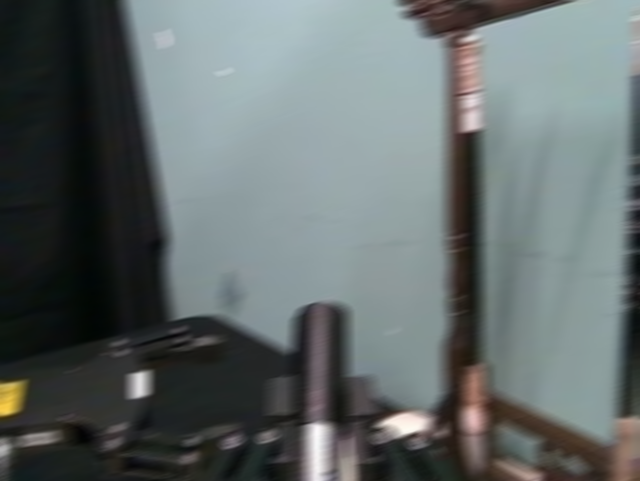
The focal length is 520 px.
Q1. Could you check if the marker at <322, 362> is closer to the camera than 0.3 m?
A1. Yes

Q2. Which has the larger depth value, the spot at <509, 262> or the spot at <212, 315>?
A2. The spot at <212, 315>

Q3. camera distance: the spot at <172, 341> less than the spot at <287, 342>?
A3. Yes

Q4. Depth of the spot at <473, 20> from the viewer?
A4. 0.285 m

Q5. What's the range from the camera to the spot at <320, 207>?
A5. 0.598 m

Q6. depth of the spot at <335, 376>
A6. 0.164 m

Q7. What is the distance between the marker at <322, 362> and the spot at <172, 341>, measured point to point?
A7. 0.225 m

